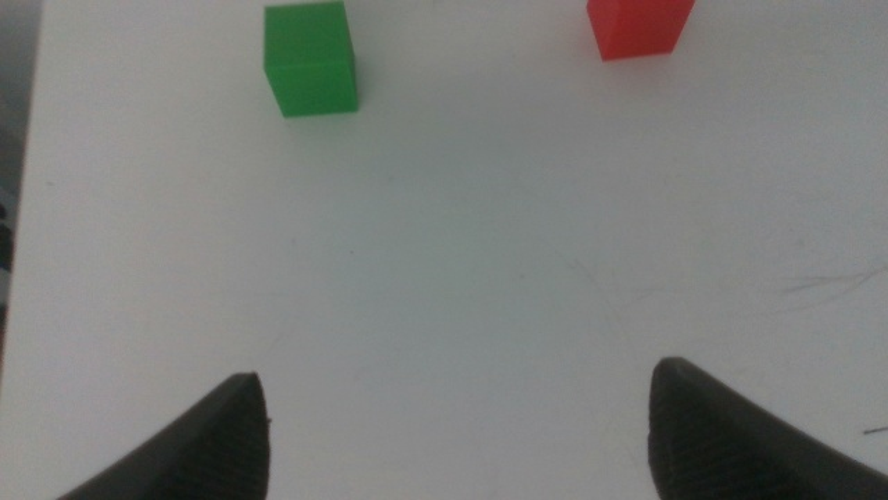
Question: Would the gripper fingertips undershoot the green cube at x=311, y=56 given a forward move of 100 millimeters? Answer yes or no.
Answer: yes

Question: Taking the green cube at x=311, y=56 as the reference point, is the red cube at x=638, y=25 to the right or to the left in the picture?
Answer: right

